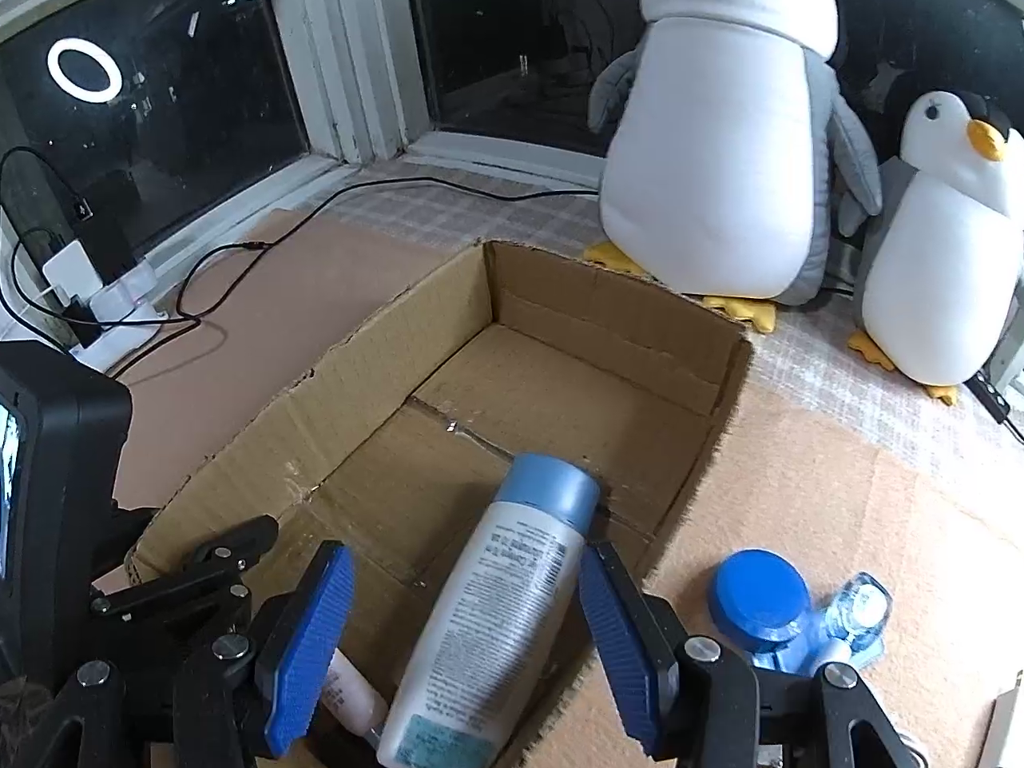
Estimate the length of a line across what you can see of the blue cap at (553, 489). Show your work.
Real size ≈ 4.0 cm
Edges: (508, 472), (595, 506)
Size in pixels = √((595 − 508)² + (506 − 472)²) = 93 px
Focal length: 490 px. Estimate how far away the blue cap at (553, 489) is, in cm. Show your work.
Distance from the camera = focal length × real size / size in pixels = 490 × 4.0 / 93 = 21.1 cm
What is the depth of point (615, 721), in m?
0.166
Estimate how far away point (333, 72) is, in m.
0.447
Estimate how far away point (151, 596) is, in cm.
13.8
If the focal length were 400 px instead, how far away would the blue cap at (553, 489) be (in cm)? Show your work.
Distance from the camera = focal length × real size / size in pixels = 400 × 4.0 / 93 = 17.2 cm
